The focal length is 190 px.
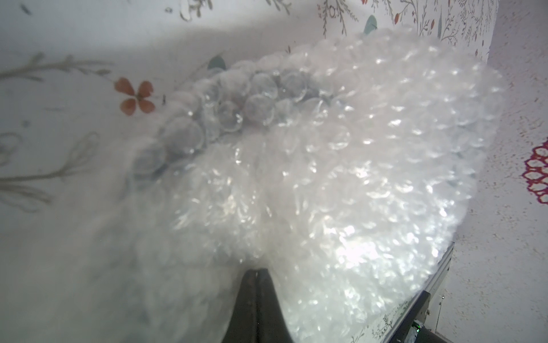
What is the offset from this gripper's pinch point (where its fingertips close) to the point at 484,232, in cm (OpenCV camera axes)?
(53.7, 9.3, 37.3)

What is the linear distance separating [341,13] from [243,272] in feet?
0.451

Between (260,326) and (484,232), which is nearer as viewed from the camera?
(260,326)

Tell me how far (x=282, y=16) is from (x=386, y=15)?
0.106m

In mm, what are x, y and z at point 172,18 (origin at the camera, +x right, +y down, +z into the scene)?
(-32, -49, 67)

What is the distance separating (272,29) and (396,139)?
0.071m

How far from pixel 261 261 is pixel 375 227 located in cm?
5.5

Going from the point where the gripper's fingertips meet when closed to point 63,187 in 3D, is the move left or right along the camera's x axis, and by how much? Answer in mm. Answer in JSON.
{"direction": "left", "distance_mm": 63}

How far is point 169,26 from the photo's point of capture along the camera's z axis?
0.067 metres

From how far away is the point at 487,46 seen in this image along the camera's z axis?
365 mm

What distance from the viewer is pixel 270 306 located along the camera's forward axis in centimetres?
6.9

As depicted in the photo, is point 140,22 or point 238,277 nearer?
point 140,22

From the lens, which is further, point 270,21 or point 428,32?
point 428,32

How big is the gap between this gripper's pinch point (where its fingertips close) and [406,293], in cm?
7.4

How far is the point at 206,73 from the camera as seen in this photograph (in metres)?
0.076

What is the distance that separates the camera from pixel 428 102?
7.7 centimetres

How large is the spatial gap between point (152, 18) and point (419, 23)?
24.4 centimetres

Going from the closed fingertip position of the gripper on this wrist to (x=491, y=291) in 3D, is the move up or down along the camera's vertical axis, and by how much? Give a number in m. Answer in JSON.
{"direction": "down", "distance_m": 0.233}

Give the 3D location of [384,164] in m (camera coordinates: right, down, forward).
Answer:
(0.049, -0.002, 0.079)

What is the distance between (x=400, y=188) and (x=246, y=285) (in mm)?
75

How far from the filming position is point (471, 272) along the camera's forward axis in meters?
0.498

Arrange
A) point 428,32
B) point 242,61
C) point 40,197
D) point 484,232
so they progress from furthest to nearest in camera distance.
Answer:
point 484,232 > point 428,32 > point 242,61 > point 40,197

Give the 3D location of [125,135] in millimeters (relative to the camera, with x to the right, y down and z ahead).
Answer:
(-48, -11, 65)

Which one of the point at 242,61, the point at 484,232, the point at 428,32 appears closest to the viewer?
the point at 242,61

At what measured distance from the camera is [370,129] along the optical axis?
0.259 feet

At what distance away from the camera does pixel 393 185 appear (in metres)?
0.080

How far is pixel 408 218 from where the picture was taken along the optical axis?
0.277 ft
